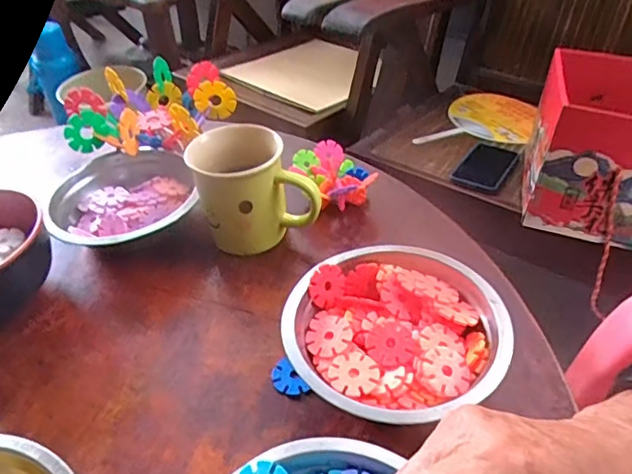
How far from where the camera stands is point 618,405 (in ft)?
0.769

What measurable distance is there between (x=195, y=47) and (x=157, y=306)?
1.394 metres

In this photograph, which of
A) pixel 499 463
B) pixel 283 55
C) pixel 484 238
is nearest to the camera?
pixel 499 463

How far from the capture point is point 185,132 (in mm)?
527

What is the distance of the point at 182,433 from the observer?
0.352 metres

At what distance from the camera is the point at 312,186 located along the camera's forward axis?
17.23 inches

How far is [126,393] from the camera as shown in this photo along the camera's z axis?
37.6 cm

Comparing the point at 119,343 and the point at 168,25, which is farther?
the point at 168,25

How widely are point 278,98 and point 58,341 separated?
0.816m

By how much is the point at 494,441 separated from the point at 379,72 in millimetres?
926

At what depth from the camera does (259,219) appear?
450 mm

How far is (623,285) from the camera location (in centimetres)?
74.2

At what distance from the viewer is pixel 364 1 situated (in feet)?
3.176

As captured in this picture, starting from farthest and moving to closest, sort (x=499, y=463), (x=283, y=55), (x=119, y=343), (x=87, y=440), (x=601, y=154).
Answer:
(x=283, y=55), (x=601, y=154), (x=119, y=343), (x=87, y=440), (x=499, y=463)

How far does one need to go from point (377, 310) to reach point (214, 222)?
0.164m

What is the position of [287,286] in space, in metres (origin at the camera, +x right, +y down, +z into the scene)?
(-0.023, 0.041, 0.442)

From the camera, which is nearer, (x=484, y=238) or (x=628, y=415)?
(x=628, y=415)

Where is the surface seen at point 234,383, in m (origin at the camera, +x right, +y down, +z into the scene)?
(-0.057, 0.103, 0.378)

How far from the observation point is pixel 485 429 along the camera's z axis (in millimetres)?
194

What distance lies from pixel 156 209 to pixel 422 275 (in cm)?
24.5

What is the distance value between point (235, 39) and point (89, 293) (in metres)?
1.098

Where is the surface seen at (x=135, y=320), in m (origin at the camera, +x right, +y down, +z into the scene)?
(-0.142, 0.066, 0.425)

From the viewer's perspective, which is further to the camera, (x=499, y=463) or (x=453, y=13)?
(x=453, y=13)
